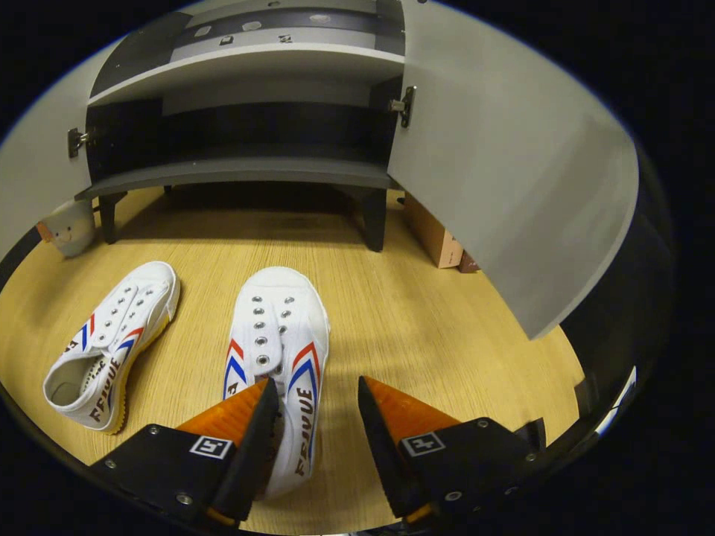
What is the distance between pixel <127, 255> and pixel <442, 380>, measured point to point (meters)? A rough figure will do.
They're about 0.48 meters apart.
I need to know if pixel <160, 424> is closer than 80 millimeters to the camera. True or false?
false
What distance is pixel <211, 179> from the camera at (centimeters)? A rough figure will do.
The camera is 22 centimeters from pixel <211, 179>.
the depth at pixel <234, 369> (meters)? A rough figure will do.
It's roughly 0.14 meters from the lens.
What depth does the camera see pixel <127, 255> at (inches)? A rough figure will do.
10 inches.
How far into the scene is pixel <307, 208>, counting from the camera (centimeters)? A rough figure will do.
43 centimeters, roughly.
